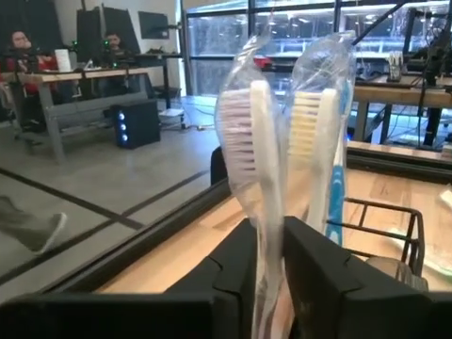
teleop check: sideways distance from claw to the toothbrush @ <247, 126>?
Left by 0.009 meters

